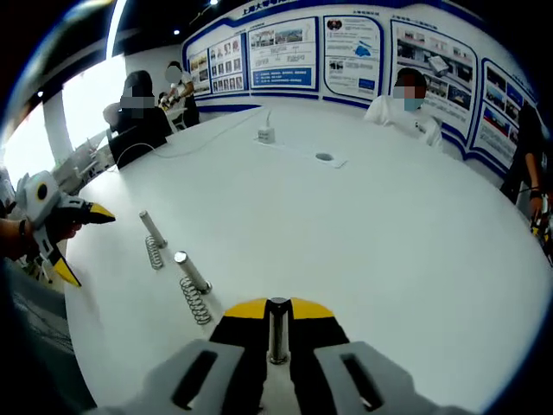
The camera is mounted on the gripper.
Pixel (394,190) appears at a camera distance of 29.4 centimeters.
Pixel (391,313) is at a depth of 13.6 centimeters.
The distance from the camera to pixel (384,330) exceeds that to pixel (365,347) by 7.5 centimeters.
